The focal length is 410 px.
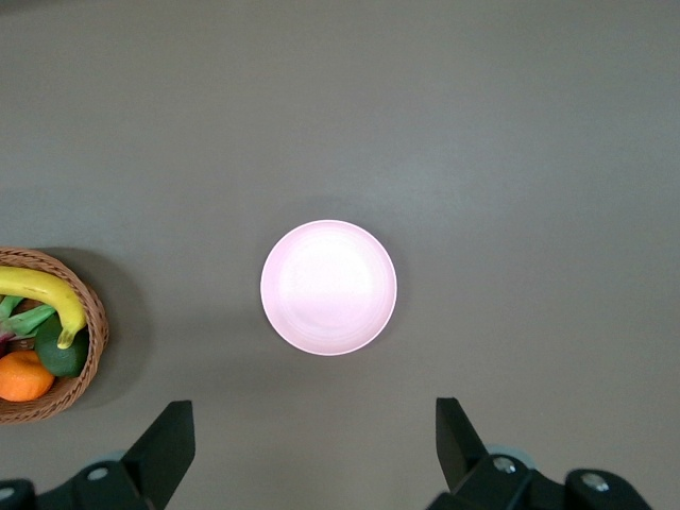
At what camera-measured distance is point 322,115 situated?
605 mm

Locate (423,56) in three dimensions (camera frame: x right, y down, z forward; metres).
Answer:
(0.118, -0.293, 0.598)

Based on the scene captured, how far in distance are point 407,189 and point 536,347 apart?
0.308m

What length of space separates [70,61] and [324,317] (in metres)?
0.538

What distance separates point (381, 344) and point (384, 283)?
96mm

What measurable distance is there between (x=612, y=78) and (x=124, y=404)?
0.882 metres

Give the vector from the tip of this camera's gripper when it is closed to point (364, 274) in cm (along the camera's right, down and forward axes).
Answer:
(4.4, -3.3, 44.6)

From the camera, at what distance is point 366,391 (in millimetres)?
625

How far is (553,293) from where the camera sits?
0.613 m

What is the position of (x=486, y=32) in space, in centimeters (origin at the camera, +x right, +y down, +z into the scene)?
(20.9, -32.8, 59.5)

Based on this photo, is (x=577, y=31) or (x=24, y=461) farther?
(x=24, y=461)

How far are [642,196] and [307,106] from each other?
51.3cm

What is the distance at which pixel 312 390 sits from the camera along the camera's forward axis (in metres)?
0.626

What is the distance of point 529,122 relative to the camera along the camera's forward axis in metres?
0.601

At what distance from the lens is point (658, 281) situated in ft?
1.998

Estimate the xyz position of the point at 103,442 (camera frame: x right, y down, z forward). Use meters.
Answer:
(-0.373, 0.290, 0.636)

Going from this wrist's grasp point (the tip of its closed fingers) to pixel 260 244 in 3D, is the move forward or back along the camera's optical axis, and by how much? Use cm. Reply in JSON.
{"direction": "forward", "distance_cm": 45.3}

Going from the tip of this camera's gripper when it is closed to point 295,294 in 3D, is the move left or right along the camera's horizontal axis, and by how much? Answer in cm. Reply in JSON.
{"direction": "left", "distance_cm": 5.9}

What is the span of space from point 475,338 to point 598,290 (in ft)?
0.648

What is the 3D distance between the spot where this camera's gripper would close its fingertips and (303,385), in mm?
484

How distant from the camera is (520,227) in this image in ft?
1.997

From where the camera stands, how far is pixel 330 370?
2.048 ft

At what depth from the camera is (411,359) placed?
24.46 inches
